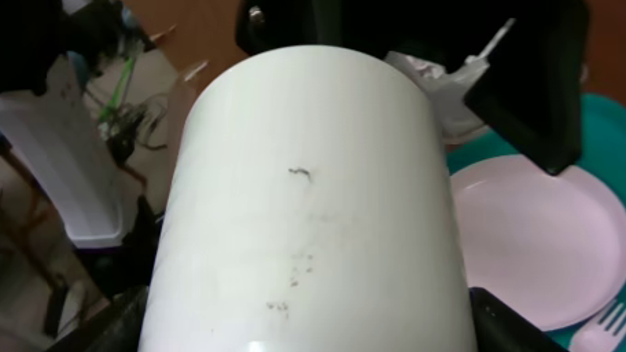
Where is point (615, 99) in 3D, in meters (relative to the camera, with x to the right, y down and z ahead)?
(0.341, -0.086, 0.499)

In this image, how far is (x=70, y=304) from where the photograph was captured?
2166 mm

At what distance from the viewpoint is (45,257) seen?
249.5 cm

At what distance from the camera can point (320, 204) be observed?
7.6 centimetres

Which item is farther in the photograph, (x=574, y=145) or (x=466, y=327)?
(x=574, y=145)

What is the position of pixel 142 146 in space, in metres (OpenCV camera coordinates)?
(-1.106, -0.193, 2.852)

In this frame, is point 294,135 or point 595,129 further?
point 595,129

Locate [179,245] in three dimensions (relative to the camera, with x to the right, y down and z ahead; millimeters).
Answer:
(-24, 12, 81)

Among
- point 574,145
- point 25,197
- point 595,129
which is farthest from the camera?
point 25,197

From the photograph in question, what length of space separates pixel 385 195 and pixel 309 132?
18 mm

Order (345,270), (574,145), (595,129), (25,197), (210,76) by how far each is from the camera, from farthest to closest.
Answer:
(25,197) → (210,76) → (595,129) → (574,145) → (345,270)

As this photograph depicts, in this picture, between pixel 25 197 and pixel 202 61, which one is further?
pixel 25 197

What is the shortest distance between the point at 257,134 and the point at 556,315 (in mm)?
390

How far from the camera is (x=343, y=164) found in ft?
0.27

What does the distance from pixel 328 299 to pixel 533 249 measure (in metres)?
0.42

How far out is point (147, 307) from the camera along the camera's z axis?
8.3 centimetres

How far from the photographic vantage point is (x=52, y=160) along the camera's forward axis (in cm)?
36.3

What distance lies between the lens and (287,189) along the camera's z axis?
0.08 meters

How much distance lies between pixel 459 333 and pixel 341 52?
0.06 m

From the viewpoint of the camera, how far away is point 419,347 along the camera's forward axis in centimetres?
6.8

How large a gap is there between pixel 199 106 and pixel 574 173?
44.1 cm

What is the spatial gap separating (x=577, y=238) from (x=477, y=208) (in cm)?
9.7

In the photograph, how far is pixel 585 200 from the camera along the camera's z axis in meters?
0.43
